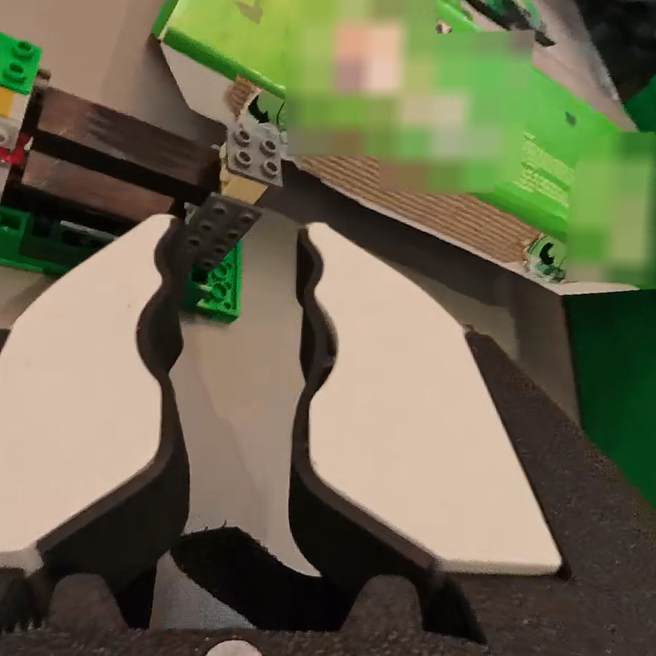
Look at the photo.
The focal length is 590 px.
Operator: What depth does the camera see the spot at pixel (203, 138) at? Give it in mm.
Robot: About 231 millimeters.
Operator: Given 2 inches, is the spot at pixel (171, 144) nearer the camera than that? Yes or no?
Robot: No.
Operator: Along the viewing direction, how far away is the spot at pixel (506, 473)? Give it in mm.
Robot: About 78 millimeters.
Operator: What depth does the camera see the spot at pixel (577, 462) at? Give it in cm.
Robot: About 8 centimeters.
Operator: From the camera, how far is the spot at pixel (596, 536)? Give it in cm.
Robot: About 7 centimeters.
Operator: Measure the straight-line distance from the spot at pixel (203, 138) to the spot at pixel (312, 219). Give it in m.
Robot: About 0.06 meters.
